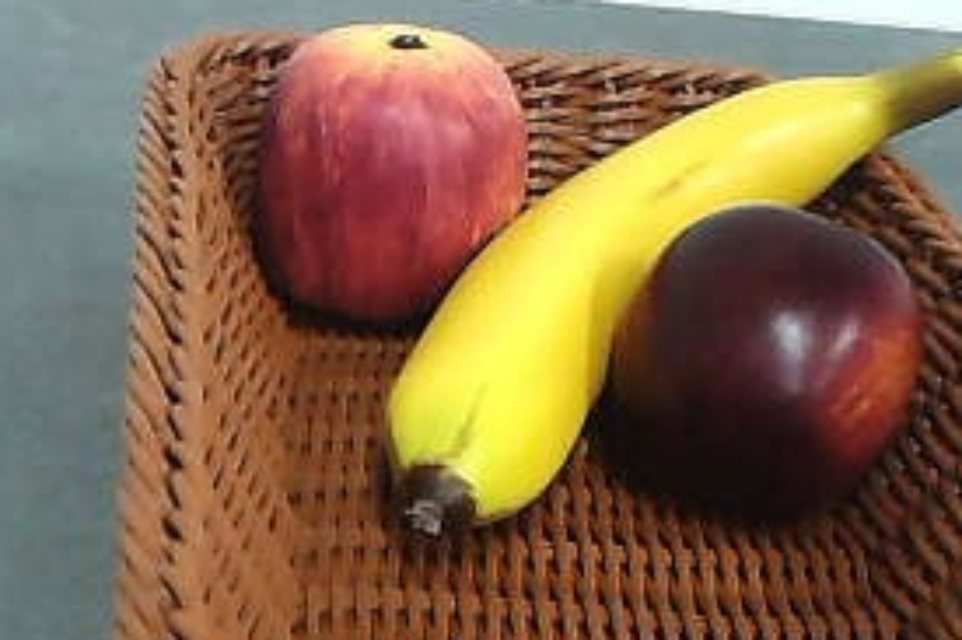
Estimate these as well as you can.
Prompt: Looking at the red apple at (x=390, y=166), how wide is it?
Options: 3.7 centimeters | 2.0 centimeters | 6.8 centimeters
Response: 6.8 centimeters

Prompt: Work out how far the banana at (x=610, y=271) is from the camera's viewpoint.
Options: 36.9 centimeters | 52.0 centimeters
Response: 36.9 centimeters

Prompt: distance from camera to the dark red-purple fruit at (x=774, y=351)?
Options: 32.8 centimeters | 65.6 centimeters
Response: 32.8 centimeters

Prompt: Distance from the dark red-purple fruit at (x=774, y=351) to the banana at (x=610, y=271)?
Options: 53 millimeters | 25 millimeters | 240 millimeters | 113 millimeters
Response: 53 millimeters

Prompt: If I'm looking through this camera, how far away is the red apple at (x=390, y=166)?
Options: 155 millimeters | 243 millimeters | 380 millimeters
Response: 380 millimeters

